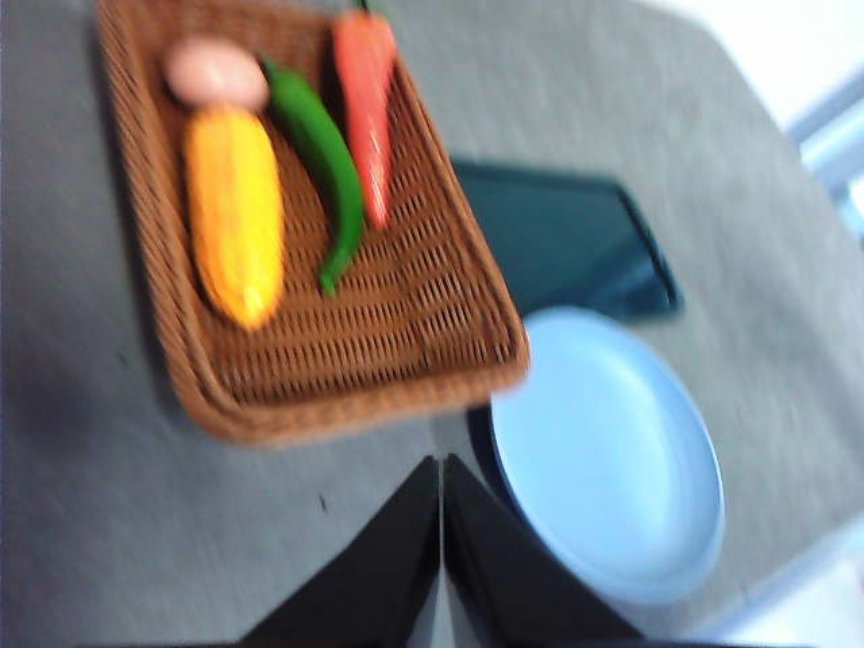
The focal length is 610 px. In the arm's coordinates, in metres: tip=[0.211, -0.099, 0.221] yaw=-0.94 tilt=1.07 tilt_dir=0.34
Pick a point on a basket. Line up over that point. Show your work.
Basket: at (405, 326)
Spot straight below the gripper: (231, 643)
Gap right in the image ≈ 0.069 m
Gap up in the image ≈ 0.184 m
Image right, in the arm's axes = (cos(yaw), sin(yaw)) = (cos(-0.94), sin(-0.94)) = (0.590, -0.808)
Image up, in the arm's axes = (-sin(yaw), cos(yaw)) = (0.808, 0.590)
Move = gap right × image right + gap up × image up = 0.069 × (0.590, -0.808) + 0.184 × (0.808, 0.590) = (0.189, 0.053) m
Goal = tip + move = (0.211, -0.099) + (0.189, 0.053) = (0.400, -0.046) m
Distance to move = √(0.189² + 0.053²) = 0.196 m
Lined up before the move (within 0.02 m)? 0.196 ≥ 0.02, so no
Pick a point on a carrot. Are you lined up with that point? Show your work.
Carrot: at (366, 96)
Spot straight below the gripper: (231, 643)
Gap right in the image ≈ 0.011 m
Gap up in the image ≈ 0.315 m
Image right, in the arm's axes = (cos(yaw), sin(yaw)) = (cos(-0.94), sin(-0.94)) = (0.590, -0.808)
Image up, in the arm's axes = (-sin(yaw), cos(yaw)) = (0.808, 0.590)
Move = gap right × image right + gap up × image up = 0.011 × (0.590, -0.808) + 0.315 × (0.808, 0.590) = (0.261, 0.177) m
Goal = tip + move = (0.211, -0.099) + (0.261, 0.177) = (0.472, 0.078) m
Distance to move = √(0.261² + 0.177²) = 0.315 m
Lined up (within 0.02 m)? 0.315 ≥ 0.02, so no
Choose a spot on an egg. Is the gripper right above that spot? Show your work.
Egg: at (213, 70)
Spot straight below the gripper: (231, 643)
Gap right in the image ≈ -0.081 m
Gap up in the image ≈ 0.292 m
Image right, in the arm's axes = (cos(yaw), sin(yaw)) = (cos(-0.94), sin(-0.94)) = (0.590, -0.808)
Image up, in the arm's axes = (-sin(yaw), cos(yaw)) = (0.808, 0.590)
Move = gap right × image right + gap up × image up = -0.081 × (0.590, -0.808) + 0.292 × (0.808, 0.590) = (0.188, 0.238) m
Goal = tip + move = (0.211, -0.099) + (0.188, 0.238) = (0.399, 0.139) m
Distance to move = √(0.188² + 0.238²) = 0.303 m
Lined up (within 0.02 m)? 0.303 ≥ 0.02, so no
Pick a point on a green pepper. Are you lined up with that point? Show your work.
Green pepper: at (323, 155)
Spot straight below the gripper: (231, 643)
Gap right in the image ≈ -0.006 m, ignoring height (the point only appears right of the landing spot because of the viewpoint)
Gap up in the image ≈ 0.272 m
Image right, in the arm's axes = (cos(yaw), sin(yaw)) = (cos(-0.94), sin(-0.94)) = (0.590, -0.808)
Image up, in the arm's axes = (-sin(yaw), cos(yaw)) = (0.808, 0.590)
Move = gap right × image right + gap up × image up = -0.006 × (0.590, -0.808) + 0.272 × (0.808, 0.590) = (0.216, 0.165) m
Goal = tip + move = (0.211, -0.099) + (0.216, 0.165) = (0.427, 0.066) m
Distance to move = √(0.216² + 0.165²) = 0.272 m
Lined up (within 0.02 m)? 0.272 ≥ 0.02, so no
